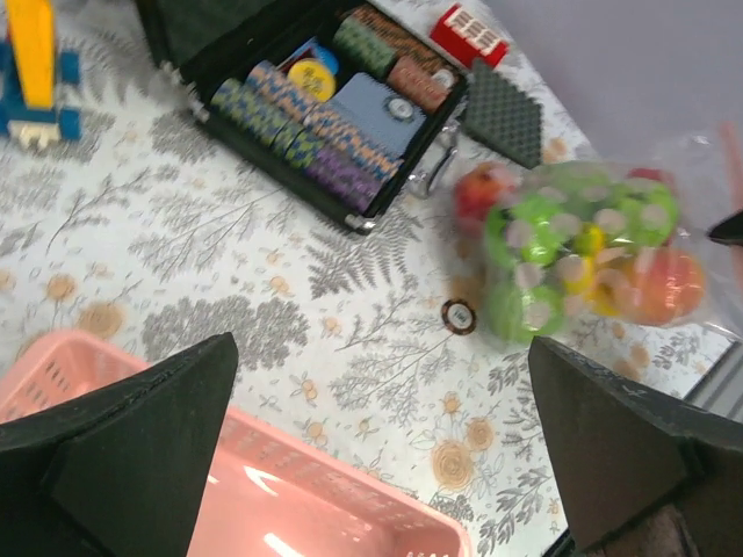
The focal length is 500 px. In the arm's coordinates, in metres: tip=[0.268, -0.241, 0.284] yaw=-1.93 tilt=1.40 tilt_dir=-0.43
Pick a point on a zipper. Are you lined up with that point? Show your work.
Zipper: at (168, 69)
Spot straight below the gripper: (238, 475)
Gap right in the picture ~ -0.115 m
Gap up in the picture ~ 0.314 m
Picture right, in the arm's axes = (cos(yaw), sin(yaw)) = (cos(-1.93), sin(-1.93)) = (-0.352, -0.936)
Picture up, in the arm's axes = (-sin(yaw), cos(yaw)) = (0.936, -0.352)
Move = gap right * picture right + gap up * picture up = -0.115 * (-0.352, -0.936) + 0.314 * (0.936, -0.352) = (0.334, -0.003) m
New position = tip + move = (0.268, -0.241) + (0.334, -0.003) = (0.602, -0.244) m
Distance to move = sqrt(0.334**2 + (-0.003)**2) = 0.334 m
Lined up (within 0.02 m)? 0.334 >= 0.02, so no
